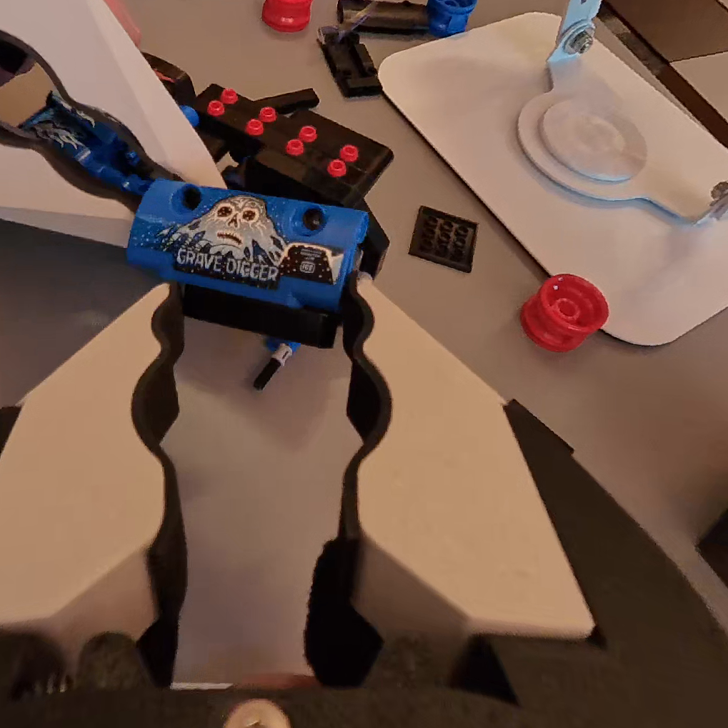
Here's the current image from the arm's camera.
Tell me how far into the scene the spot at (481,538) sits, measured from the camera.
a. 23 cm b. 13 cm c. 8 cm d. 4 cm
c. 8 cm
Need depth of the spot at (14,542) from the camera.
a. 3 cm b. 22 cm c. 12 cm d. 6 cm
d. 6 cm
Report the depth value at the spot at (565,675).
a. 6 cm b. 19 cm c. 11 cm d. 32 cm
a. 6 cm
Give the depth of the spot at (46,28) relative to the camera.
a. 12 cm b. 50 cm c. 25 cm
a. 12 cm
